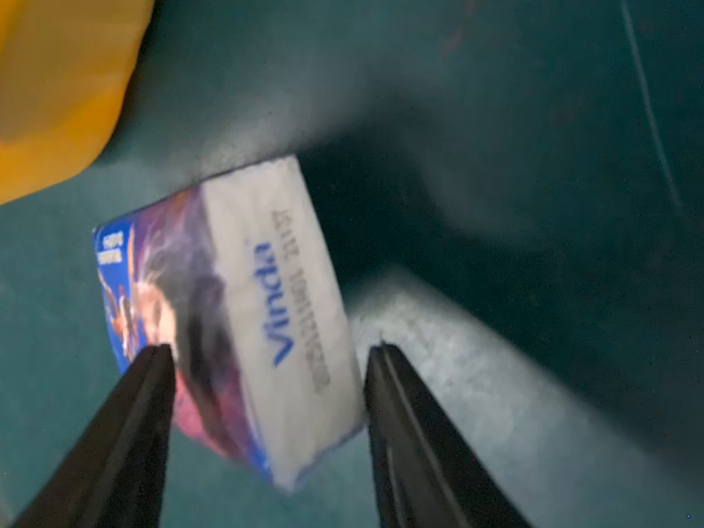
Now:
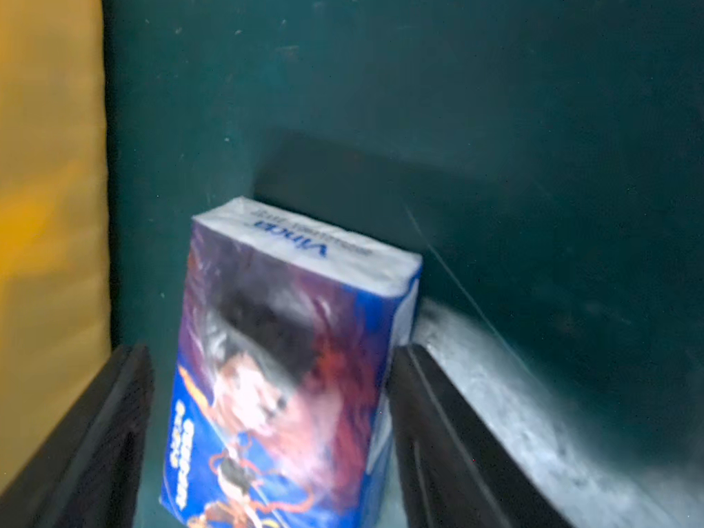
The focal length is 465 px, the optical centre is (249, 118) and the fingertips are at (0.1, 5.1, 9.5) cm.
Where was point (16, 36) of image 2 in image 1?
out of view
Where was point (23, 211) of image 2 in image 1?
out of view
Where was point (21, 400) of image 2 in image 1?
[62, 1]
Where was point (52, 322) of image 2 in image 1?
out of view
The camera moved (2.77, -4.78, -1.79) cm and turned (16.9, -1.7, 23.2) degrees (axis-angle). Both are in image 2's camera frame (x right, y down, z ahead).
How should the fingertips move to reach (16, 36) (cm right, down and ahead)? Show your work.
Same point in image 1: out of view, so can't triangulate
Depth ≈ 12.2 cm
Right of the camera ≈ -6.1 cm
Down from the camera ≈ -2.0 cm
From the fingertips = (right, down, depth) - fingertips = (-6.1, -2.0, 12.2) - (0.1, 5.1, 9.5) = (-6.2, -7.1, 2.7) cm
Between the fingers? no
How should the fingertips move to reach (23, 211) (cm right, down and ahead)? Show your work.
Same point in image 1: out of view, so can't triangulate
Depth ≈ 12.6 cm
Right of the camera ≈ -6.1 cm
Down from the camera ≈ 2.3 cm
From the fingertips = (right, down, depth) - fingertips = (-6.1, 2.3, 12.6) - (0.1, 5.1, 9.5) = (-6.2, -2.8, 3.1) cm
Between the fingers? no
